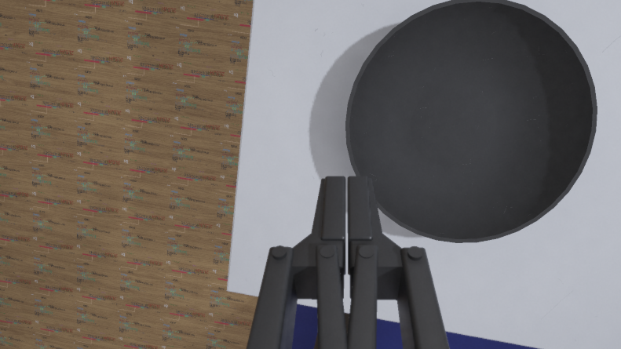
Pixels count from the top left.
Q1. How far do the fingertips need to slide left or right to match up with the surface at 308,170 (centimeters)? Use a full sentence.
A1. For the fingers to line up with the surface at 308,170, the hand should shift 3.1 cm left.

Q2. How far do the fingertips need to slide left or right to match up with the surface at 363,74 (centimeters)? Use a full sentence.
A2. For the fingers to line up with the surface at 363,74, the hand should shift 1.2 cm right.

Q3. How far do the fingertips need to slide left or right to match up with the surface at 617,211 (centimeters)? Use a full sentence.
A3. For the fingers to line up with the surface at 617,211, the hand should shift 22.6 cm right.

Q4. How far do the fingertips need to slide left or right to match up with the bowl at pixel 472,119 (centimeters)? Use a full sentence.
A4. For the fingers to line up with the bowl at pixel 472,119, the hand should shift 10.3 cm right.

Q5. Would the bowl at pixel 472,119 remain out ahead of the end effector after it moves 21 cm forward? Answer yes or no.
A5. No

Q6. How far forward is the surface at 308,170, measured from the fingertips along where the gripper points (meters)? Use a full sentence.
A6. The axial distance from the jaws to the surface at 308,170 is 0.136 m.

